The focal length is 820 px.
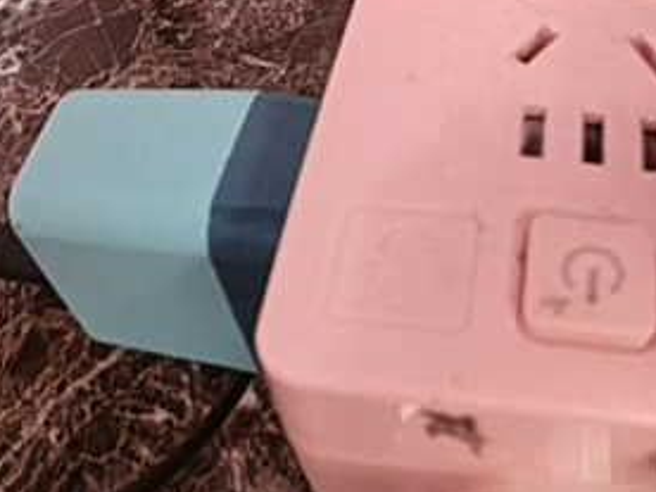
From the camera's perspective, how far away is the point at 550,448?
68 millimetres

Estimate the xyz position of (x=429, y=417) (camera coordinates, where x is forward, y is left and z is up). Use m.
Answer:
(0.068, -0.009, -0.015)

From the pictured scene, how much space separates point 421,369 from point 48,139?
0.070 m

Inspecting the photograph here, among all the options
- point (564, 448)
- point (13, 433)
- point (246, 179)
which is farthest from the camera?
point (13, 433)

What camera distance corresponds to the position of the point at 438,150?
3.23 inches

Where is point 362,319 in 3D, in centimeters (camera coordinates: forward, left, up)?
(7.2, -0.3, -0.6)

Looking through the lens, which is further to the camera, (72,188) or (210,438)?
(210,438)

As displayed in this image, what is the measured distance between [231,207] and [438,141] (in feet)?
0.095

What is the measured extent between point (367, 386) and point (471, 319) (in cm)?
1.1

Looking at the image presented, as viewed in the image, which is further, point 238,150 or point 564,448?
point 238,150

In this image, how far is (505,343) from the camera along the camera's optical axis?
6.8 centimetres

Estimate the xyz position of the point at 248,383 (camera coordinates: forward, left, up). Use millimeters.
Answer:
(183, 18, -31)

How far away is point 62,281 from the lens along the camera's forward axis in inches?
4.62

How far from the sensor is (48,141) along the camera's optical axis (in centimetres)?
11.2

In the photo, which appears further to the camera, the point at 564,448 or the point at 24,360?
the point at 24,360

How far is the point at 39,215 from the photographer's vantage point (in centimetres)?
10.7

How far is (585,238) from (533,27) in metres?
0.033

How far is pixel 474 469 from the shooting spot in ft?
0.244

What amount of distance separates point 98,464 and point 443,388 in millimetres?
128

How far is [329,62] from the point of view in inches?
8.98

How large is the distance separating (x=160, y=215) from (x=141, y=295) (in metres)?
0.018

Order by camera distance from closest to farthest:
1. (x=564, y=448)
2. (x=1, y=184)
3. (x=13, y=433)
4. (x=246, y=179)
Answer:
(x=564, y=448), (x=246, y=179), (x=13, y=433), (x=1, y=184)

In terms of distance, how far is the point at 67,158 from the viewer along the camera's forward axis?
10.9 cm
